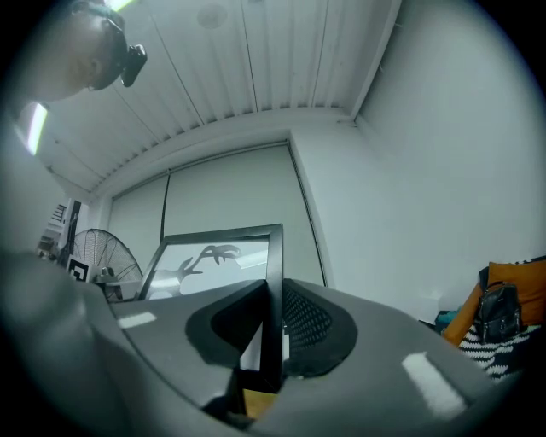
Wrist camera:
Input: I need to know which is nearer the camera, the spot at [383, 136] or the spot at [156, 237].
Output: The closer one is the spot at [383, 136].
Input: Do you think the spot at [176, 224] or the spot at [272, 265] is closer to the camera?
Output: The spot at [272, 265] is nearer.
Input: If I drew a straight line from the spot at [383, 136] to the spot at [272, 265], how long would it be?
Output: Roughly 1.73 metres.
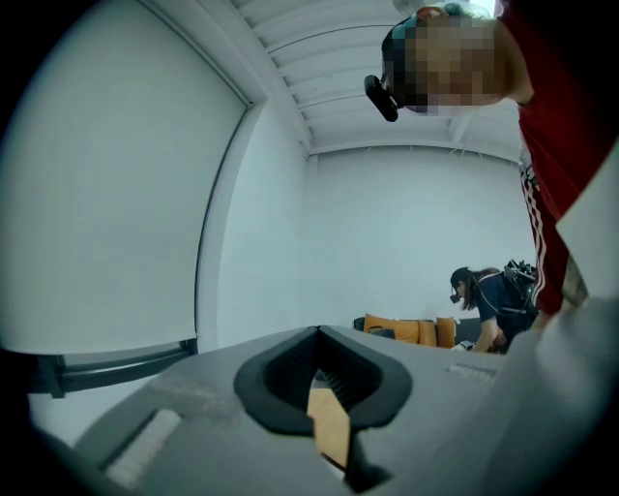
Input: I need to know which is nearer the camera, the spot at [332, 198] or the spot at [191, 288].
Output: The closer one is the spot at [191, 288].
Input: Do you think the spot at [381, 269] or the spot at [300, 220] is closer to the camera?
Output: The spot at [381, 269] is nearer.
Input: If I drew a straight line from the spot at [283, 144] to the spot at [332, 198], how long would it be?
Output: Roughly 0.75 metres.
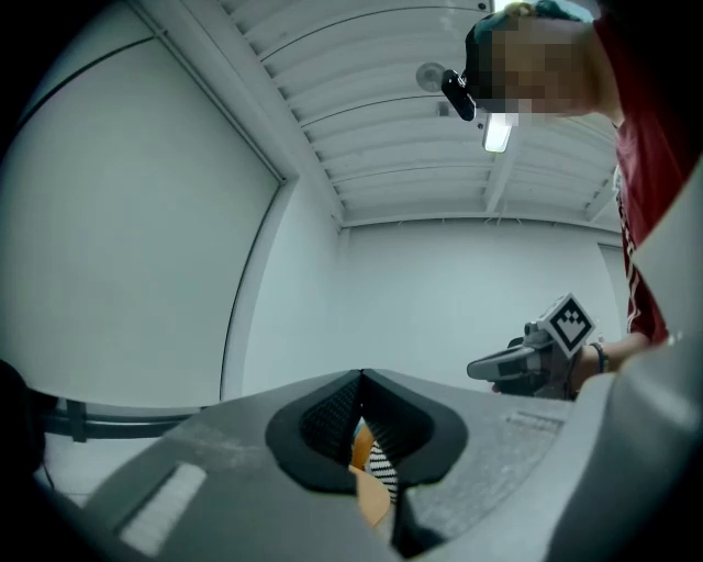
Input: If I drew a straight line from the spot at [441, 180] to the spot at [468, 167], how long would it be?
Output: Roughly 0.31 metres.
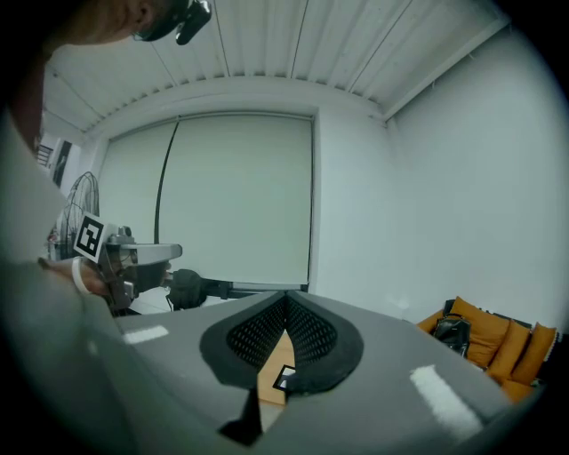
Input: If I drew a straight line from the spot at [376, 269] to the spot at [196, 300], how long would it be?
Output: Roughly 1.78 metres.
